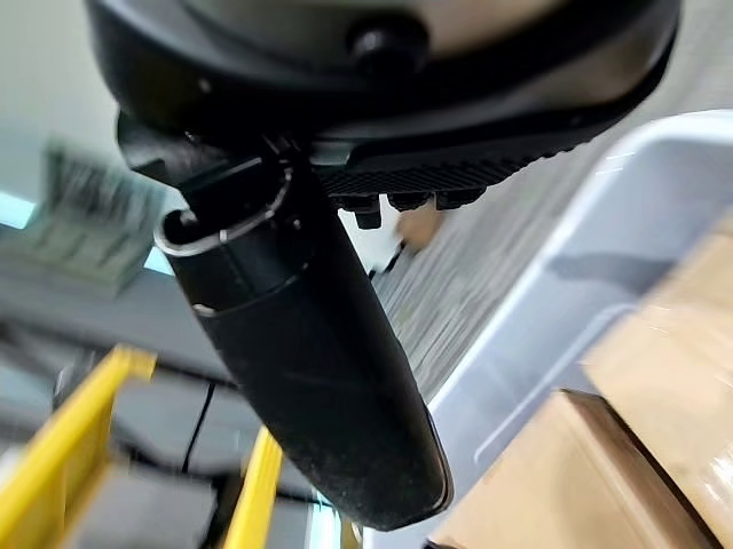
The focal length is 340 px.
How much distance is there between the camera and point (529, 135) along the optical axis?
60mm

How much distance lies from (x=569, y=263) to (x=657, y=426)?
0.13 meters

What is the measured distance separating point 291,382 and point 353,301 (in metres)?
0.02

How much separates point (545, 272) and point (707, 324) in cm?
10.9

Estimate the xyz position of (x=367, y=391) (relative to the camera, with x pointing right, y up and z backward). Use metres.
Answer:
(0.000, -0.024, -0.078)

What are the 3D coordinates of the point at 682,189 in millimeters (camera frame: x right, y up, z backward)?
(223, 68, -248)

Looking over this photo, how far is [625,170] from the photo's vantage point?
25.8cm

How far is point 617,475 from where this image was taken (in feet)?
0.85

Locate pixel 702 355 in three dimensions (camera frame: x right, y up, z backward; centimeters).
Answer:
(23.0, -4.8, -23.9)

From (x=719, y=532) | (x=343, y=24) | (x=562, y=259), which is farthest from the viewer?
(x=562, y=259)

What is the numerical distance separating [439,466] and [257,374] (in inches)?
2.46

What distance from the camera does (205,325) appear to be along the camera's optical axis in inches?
2.69

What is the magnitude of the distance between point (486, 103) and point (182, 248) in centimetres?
5.5

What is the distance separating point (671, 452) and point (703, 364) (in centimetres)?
6.3

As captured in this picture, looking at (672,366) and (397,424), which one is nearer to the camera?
(397,424)

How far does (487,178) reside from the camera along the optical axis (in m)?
0.09

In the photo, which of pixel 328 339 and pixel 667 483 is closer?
pixel 328 339

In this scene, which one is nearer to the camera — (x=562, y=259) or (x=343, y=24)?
(x=343, y=24)

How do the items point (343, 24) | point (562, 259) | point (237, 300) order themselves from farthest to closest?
point (562, 259), point (237, 300), point (343, 24)

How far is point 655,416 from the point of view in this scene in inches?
9.81

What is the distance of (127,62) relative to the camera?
0.05 m

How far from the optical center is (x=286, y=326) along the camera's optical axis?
0.07 m

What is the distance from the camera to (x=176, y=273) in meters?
0.06
